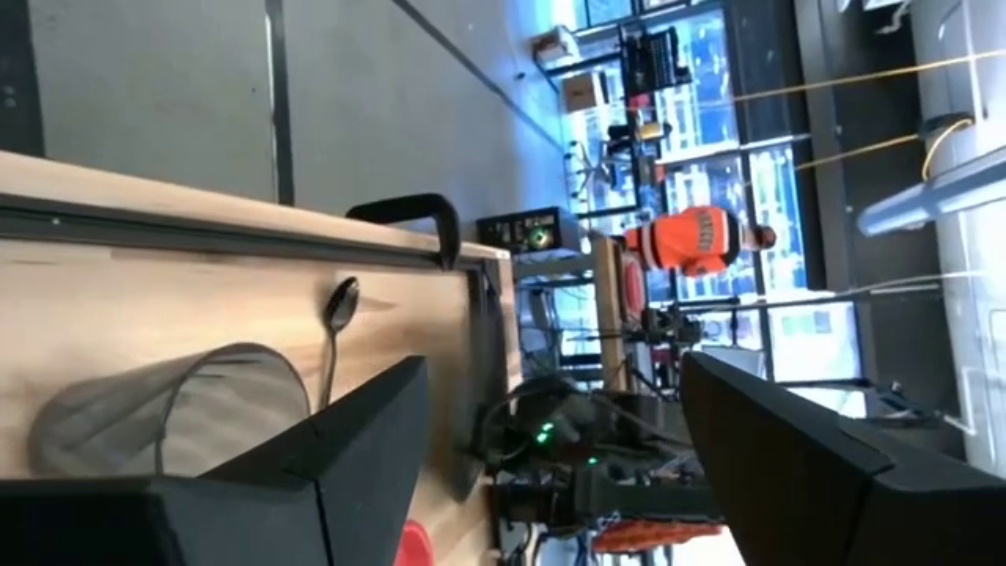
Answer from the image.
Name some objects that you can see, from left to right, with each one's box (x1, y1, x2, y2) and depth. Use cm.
gray mesh cup: [28, 343, 310, 478], 29.3 cm
black spoon: [319, 277, 360, 407], 48.2 cm
cardboard box: [561, 72, 605, 113], 484.0 cm
red plastic object: [622, 261, 644, 318], 233.4 cm

